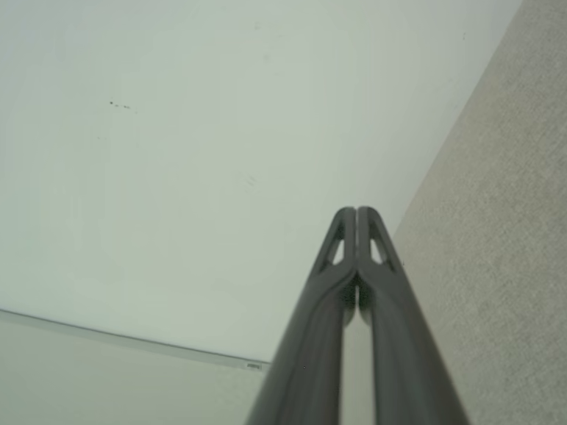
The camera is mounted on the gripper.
sensor-to-pixel (149, 246) distance (cm) ... 94.0
pixel (548, 97) depth from viewpoint (cm) ... 21.1
measured depth of pixel (464, 278) (cm) ... 26.5
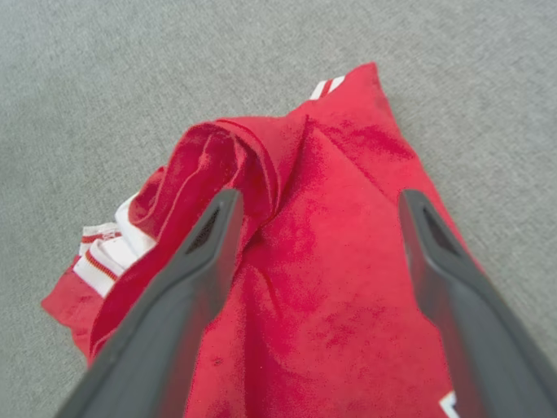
sensor-to-pixel (230, 176) distance (cm) ... 15.7
pixel (280, 51) depth from viewpoint (cm) ... 23.1
measured depth of pixel (164, 248) (cm) ... 16.1
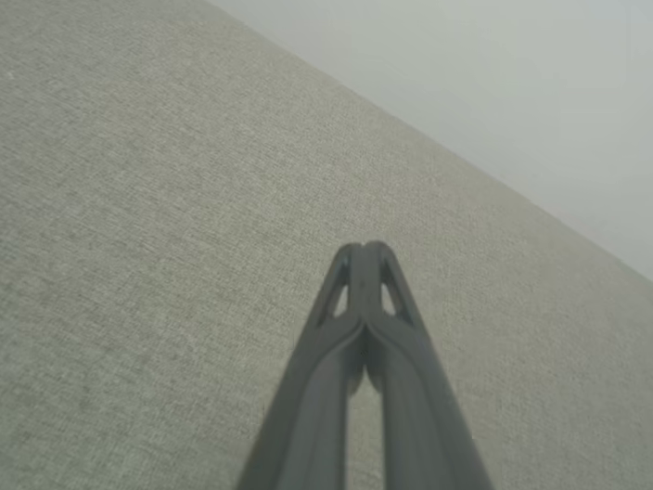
sensor-to-pixel (187, 469) distance (cm) ... 17.3
pixel (297, 99) depth from viewpoint (cm) ... 36.9
measured depth of pixel (6, 152) (cm) ... 21.6
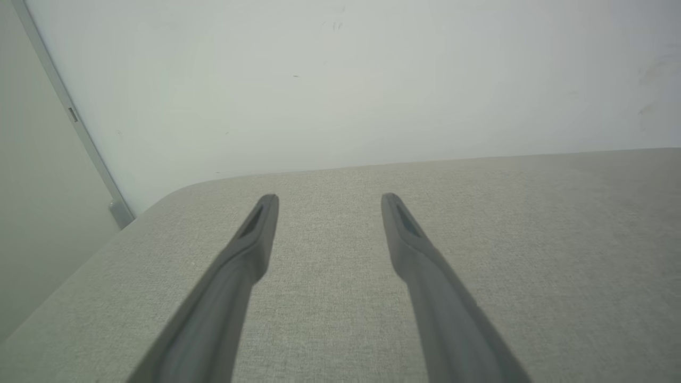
sensor-to-pixel (360, 34) distance (cm) ... 56.5
pixel (324, 349) depth from viewpoint (cm) ... 20.4
measured depth of pixel (362, 96) (cm) ... 62.7
